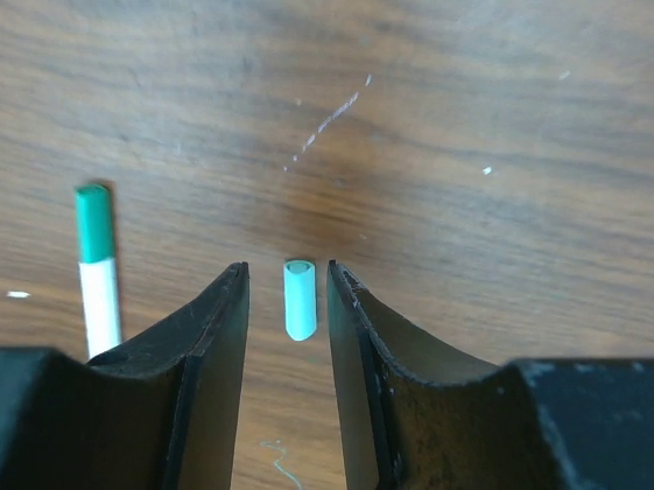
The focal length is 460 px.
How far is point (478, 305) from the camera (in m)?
0.180
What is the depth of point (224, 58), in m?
0.158
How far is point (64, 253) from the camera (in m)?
0.197
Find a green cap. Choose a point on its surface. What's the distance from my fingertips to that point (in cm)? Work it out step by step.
Where the fingertips would meet: pixel (285, 272), depth ≈ 14.9 cm
Green cap: pixel (92, 197), depth ≈ 17.7 cm
Ahead = object depth − fingertip depth = 17.7 − 14.9 = 2.8 cm
Right of the fingertips ≈ -7.5 cm
Down from the fingertips ≈ -2.5 cm
Straight-line distance = √(ahead² + right² + down²) = √(2.8² + (-7.5)² + (-2.5)²) = 8.4 cm
